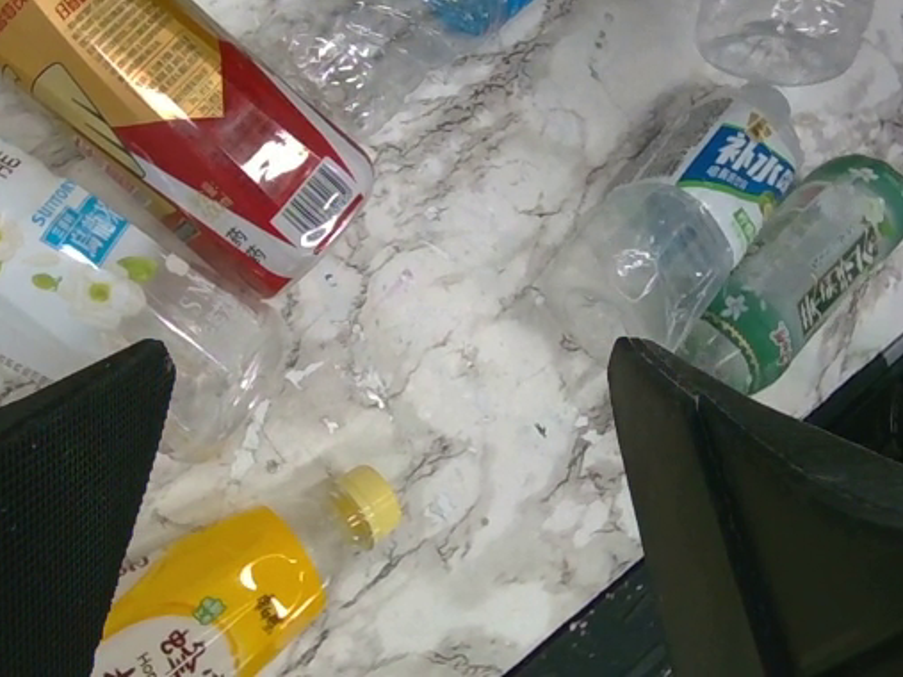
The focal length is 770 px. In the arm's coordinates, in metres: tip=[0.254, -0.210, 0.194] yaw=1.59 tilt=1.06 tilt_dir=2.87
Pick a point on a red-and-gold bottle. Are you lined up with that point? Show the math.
Red-and-gold bottle: at (164, 89)
Going straight down, the gripper lands at: (232, 352)
Gap right in the image ≈ -0.024 m
Gap up in the image ≈ 0.086 m
Image right, in the arm's axes = (cos(yaw), sin(yaw)) = (cos(1.59), sin(1.59)) = (-0.019, 1.000)
Image up, in the arm's axes = (-sin(yaw), cos(yaw)) = (-1.000, -0.019)
Move = gap right × image right + gap up × image up = -0.024 × (-0.019, 1.000) + 0.086 × (-1.000, -0.019) = (-0.086, -0.026) m
New position = tip + move = (0.254, -0.210) + (-0.086, -0.026) = (0.168, -0.236) m
Distance to move = √((-0.086)² + (-0.026)²) = 0.090 m
Lined up (within 0.02 m)? 0.090 ≥ 0.02, so no
